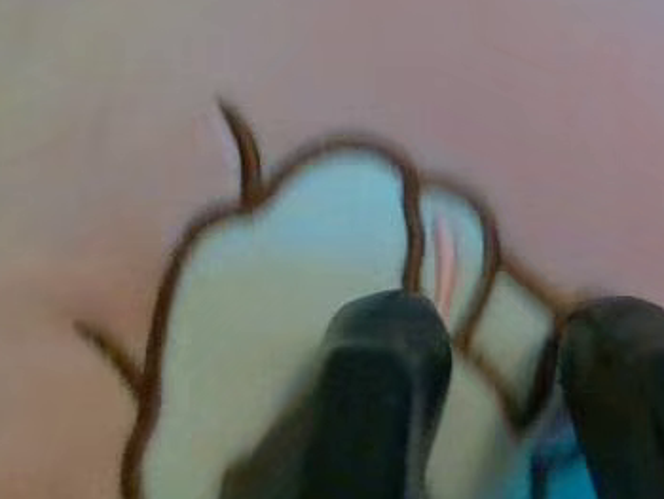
How far into the scene is the surface at (285, 331), counting from the camera?
A. 10 cm
B. 5 cm
A
Estimate depth: the surface at (463, 414).
A. 5 cm
B. 11 cm
C. 3 cm
B
The surface at (657, 327) closer than the surface at (152, 281)?
A. Yes
B. No
A
the depth at the embroidered motif at (304, 315)?
A. 93 cm
B. 45 cm
C. 22 cm
D. 10 cm
D
Give the depth of the surface at (405, 412) relative to the camera.
A. 3 cm
B. 2 cm
C. 5 cm
D. 7 cm
D
I want to know how far the surface at (361, 126) is from the camera.
A. 12 cm
B. 24 cm
A
Where along the depth axis is the surface at (181, 325), counting from the camera?
A. 10 cm
B. 22 cm
C. 15 cm
A
